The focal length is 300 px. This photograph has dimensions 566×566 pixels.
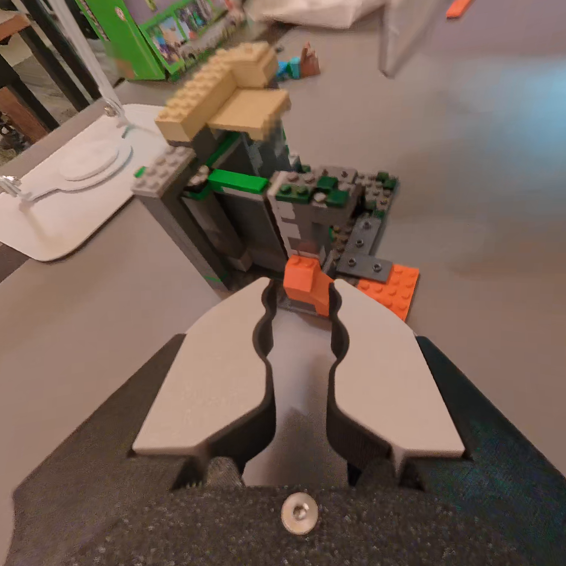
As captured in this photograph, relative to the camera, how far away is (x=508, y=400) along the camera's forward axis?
5.15 inches

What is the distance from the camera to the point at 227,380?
77 millimetres

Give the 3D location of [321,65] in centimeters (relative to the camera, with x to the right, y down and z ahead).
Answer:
(4.8, -25.1, 37.0)

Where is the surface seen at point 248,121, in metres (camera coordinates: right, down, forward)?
(-0.015, -0.077, 0.154)

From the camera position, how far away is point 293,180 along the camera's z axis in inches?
5.49

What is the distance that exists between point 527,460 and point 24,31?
2076 millimetres

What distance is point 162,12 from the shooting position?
0.413 m

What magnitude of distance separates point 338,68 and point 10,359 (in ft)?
1.346

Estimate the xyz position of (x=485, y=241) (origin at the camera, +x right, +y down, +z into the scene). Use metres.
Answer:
(0.128, -0.025, 0.183)

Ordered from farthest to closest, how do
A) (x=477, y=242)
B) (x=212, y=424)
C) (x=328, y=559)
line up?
1. (x=477, y=242)
2. (x=212, y=424)
3. (x=328, y=559)

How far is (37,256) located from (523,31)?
0.512 m

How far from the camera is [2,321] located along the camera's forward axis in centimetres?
24.6

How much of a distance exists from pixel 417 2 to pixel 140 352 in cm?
21.9

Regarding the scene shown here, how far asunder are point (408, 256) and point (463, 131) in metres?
0.137

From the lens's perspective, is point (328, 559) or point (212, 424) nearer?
point (328, 559)

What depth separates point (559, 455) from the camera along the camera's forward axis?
11.4 cm

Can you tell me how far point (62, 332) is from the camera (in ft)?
0.739

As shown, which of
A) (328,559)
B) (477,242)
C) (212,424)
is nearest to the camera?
(328,559)

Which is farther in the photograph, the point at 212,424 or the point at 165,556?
the point at 212,424

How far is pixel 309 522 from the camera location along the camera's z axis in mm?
47

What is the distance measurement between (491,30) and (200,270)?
0.397 m

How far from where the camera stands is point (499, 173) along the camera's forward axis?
0.693 feet

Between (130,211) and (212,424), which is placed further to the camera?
(130,211)
